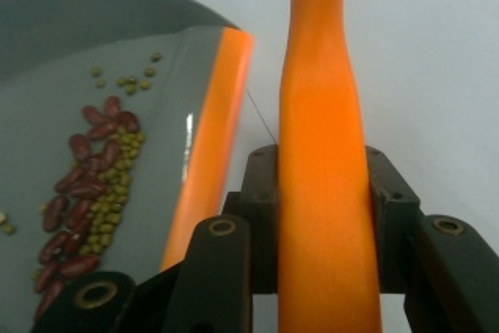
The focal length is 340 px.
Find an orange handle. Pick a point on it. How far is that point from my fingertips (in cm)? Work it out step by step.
Where the fingertips would meet: pixel (310, 173), depth ~ 11.2 cm
Orange handle: pixel (328, 277), depth ~ 7.4 cm
Ahead = object depth - fingertip depth = 7.4 - 11.2 = -3.8 cm
Right of the fingertips ~ 0.1 cm
Down from the fingertips ~ 2.0 cm
Distance = sqrt(ahead**2 + right**2 + down**2) = sqrt((-3.8)**2 + 0.1**2 + 2.0**2) = 4.3 cm
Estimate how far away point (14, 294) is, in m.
0.137
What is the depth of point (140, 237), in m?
0.147
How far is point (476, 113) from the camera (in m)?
0.171
